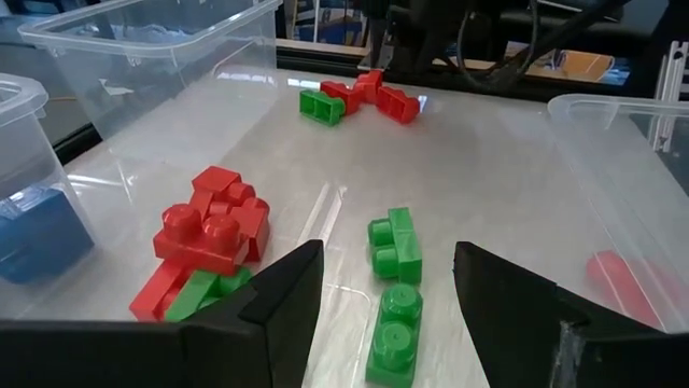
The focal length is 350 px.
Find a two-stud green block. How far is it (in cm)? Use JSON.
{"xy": [395, 249], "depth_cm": 29.5}
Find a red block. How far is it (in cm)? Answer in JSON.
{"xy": [401, 107], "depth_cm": 51.2}
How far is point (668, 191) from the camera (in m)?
0.406
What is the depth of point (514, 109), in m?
0.567
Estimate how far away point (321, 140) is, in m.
0.481
